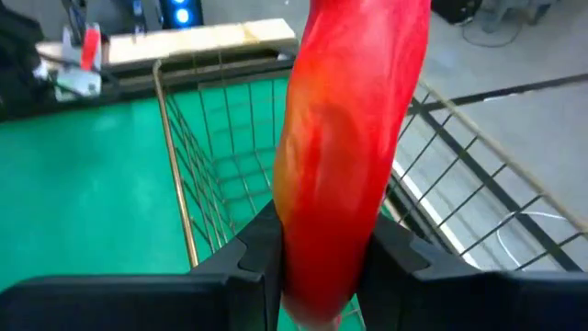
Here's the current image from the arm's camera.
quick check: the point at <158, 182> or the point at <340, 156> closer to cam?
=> point at <340, 156>
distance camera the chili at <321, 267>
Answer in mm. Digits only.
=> 82
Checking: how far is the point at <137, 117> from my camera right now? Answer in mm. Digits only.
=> 384
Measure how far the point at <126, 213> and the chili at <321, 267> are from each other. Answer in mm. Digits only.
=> 276
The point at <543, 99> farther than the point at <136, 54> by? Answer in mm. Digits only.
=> 1629
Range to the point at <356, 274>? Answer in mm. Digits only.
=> 85
